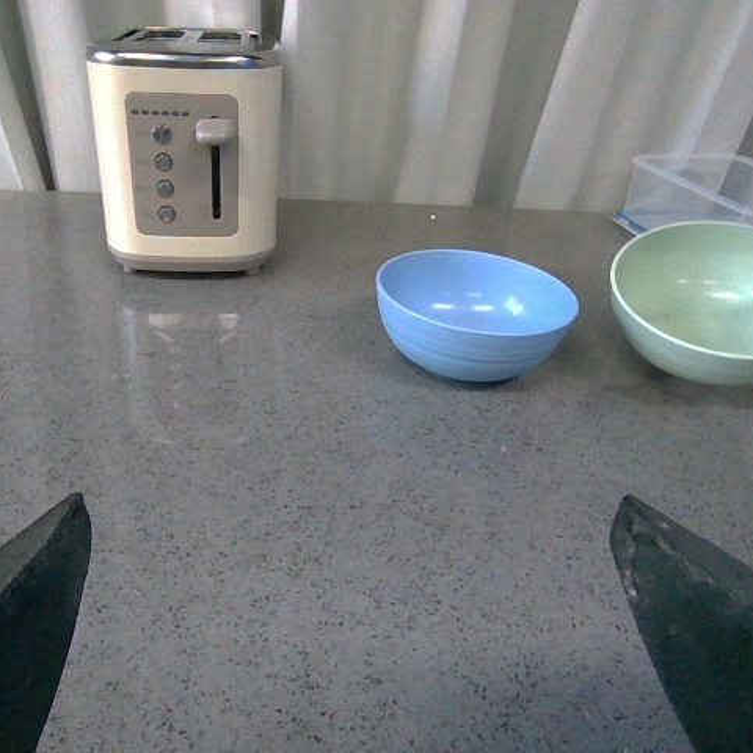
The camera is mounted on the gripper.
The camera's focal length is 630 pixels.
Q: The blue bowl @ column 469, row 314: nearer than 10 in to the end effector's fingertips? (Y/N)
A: N.
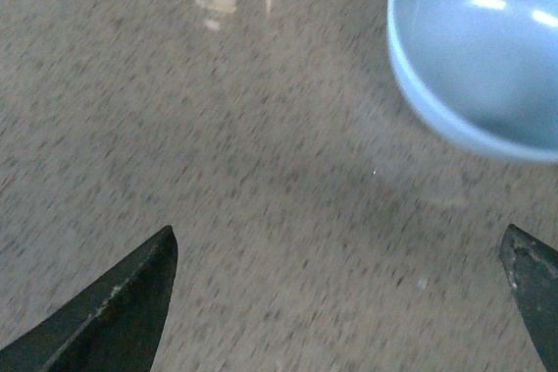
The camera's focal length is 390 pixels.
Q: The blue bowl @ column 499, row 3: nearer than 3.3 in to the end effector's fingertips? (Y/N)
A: N.
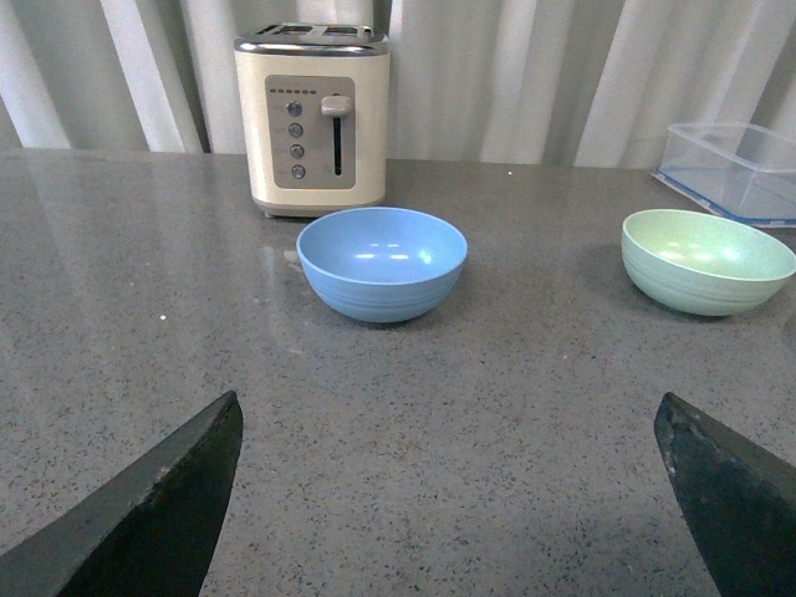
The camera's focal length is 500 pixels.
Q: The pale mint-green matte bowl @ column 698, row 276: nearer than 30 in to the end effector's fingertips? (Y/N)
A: Y.
